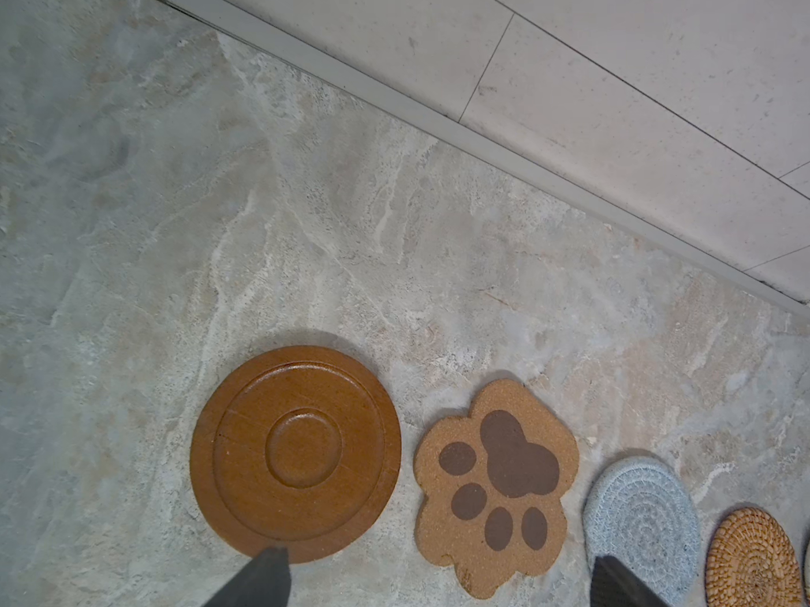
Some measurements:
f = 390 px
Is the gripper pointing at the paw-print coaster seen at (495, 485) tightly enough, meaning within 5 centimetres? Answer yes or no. No.
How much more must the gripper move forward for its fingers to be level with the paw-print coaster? 12.3 centimetres.
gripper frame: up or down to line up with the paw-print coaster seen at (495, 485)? Down.
